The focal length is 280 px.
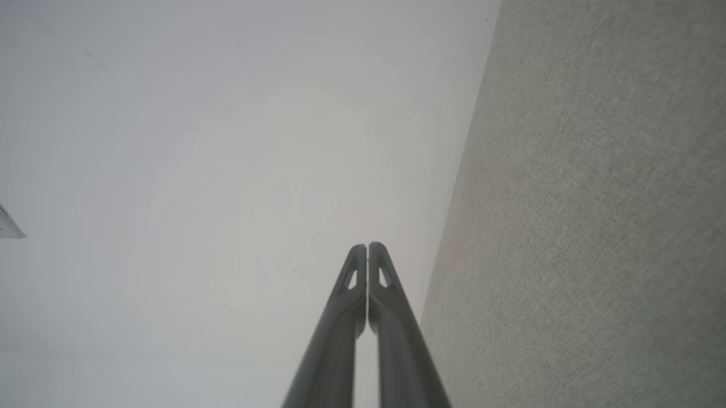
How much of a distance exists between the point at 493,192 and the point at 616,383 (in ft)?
0.55

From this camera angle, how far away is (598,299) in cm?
14.9

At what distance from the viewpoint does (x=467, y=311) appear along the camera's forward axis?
320mm

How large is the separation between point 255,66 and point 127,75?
0.20 m

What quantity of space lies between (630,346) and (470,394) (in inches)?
9.00

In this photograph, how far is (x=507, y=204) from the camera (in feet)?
0.79

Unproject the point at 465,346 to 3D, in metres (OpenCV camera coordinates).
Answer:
(0.120, 0.168, 0.323)

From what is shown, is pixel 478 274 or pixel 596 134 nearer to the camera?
pixel 596 134

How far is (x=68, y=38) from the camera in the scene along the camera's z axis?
38.4 cm

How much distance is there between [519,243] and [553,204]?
0.05 m

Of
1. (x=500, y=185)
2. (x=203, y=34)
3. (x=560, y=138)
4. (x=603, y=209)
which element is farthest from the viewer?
(x=203, y=34)

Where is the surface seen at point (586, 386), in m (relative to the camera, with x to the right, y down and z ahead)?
(0.130, 0.107, 0.156)

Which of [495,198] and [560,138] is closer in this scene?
[560,138]

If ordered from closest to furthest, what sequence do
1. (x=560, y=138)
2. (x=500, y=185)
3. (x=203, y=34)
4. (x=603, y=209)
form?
(x=603, y=209) < (x=560, y=138) < (x=500, y=185) < (x=203, y=34)

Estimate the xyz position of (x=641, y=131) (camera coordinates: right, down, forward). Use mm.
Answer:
(132, -34, 127)

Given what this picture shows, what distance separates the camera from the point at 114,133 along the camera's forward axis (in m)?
0.45

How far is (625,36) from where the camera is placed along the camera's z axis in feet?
0.44

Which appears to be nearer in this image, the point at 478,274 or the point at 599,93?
the point at 599,93

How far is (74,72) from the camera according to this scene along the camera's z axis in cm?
40.8

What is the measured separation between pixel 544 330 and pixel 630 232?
9.5 centimetres

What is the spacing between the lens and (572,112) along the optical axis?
0.561 feet

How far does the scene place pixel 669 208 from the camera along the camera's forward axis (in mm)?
114

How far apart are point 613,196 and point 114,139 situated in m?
0.64
